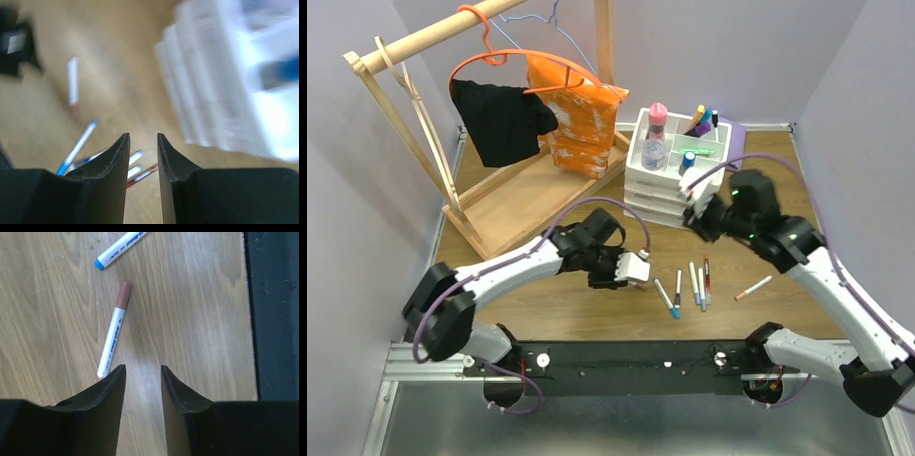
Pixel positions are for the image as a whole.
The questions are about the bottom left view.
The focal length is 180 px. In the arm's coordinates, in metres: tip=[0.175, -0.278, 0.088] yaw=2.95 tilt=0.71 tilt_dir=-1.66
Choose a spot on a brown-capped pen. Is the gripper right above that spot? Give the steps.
Brown-capped pen: at (114, 337)
Going straight down, the gripper lands at: (151, 351)
Gap right in the picture: about -0.042 m
Gap up in the picture: about 0.017 m
Picture right, in the arm's axes = (cos(yaw), sin(yaw)) = (cos(2.95), sin(2.95)) = (-0.982, 0.190)
Picture up, in the arm's axes = (-sin(yaw), cos(yaw)) = (-0.190, -0.982)
Move = gap right * picture right + gap up * picture up = -0.042 * (-0.982, 0.190) + 0.017 * (-0.190, -0.982) = (0.038, -0.025) m
New position = tip + move = (0.175, -0.278) + (0.038, -0.025) = (0.213, -0.303) m
Distance to move = sqrt(0.038^2 + (-0.025)^2) = 0.045 m
Lined up (within 0.02 m)? 0.045 >= 0.02, so no
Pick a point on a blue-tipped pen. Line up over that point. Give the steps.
Blue-tipped pen: at (119, 248)
Going straight down, the gripper lands at: (151, 351)
Gap right in the picture: about -0.032 m
Gap up in the picture: about 0.114 m
Picture right, in the arm's axes = (cos(yaw), sin(yaw)) = (cos(2.95), sin(2.95)) = (-0.982, 0.190)
Picture up, in the arm's axes = (-sin(yaw), cos(yaw)) = (-0.190, -0.982)
Move = gap right * picture right + gap up * picture up = -0.032 * (-0.982, 0.190) + 0.114 * (-0.190, -0.982) = (0.010, -0.118) m
New position = tip + move = (0.175, -0.278) + (0.010, -0.118) = (0.185, -0.396) m
Distance to move = sqrt(0.010^2 + (-0.118)^2) = 0.118 m
Lined up already (within 0.02 m)? 0.118 >= 0.02, so no
